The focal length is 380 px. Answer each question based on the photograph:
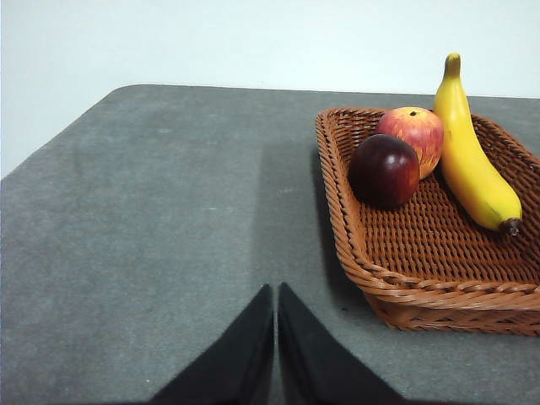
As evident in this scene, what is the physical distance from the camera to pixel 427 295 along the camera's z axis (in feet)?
0.669

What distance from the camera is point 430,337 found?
0.826 ft

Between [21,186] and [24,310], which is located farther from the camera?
[21,186]

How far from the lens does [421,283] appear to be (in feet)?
0.674

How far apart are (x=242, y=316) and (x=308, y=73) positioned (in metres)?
0.644

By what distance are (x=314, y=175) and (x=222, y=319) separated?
0.715 feet

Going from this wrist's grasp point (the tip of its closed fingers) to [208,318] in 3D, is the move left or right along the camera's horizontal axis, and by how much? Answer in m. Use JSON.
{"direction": "left", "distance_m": 0.046}

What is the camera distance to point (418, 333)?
0.254 meters

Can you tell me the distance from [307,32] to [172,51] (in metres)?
0.232

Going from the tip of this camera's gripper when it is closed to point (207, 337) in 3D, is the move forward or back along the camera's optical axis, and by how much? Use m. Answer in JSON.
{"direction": "forward", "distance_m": 0.122}

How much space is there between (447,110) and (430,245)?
0.158 meters

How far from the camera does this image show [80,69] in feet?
2.210

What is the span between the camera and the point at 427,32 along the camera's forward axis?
25.58 inches

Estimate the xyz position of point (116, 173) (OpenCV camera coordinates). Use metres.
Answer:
(-0.173, -0.032, 0.417)

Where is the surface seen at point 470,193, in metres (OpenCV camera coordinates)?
(0.170, -0.008, 0.337)

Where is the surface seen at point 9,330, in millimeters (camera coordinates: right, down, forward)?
(-169, 81, 243)

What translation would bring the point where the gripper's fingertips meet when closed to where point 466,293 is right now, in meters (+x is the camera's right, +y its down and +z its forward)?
(0.101, 0.019, 0.083)

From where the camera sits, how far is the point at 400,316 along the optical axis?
0.783 feet

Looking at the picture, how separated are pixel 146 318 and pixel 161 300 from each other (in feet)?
0.055

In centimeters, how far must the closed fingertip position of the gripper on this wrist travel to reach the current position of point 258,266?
18.1

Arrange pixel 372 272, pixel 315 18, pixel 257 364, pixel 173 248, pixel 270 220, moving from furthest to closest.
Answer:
pixel 315 18 > pixel 270 220 > pixel 173 248 > pixel 372 272 > pixel 257 364

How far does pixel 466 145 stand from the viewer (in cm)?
37.6

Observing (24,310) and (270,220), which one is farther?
(270,220)

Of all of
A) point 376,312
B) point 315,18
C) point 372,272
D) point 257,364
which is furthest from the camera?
point 315,18

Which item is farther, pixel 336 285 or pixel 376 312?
pixel 336 285

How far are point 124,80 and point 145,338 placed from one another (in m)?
0.569

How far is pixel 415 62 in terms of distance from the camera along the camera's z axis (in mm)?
675
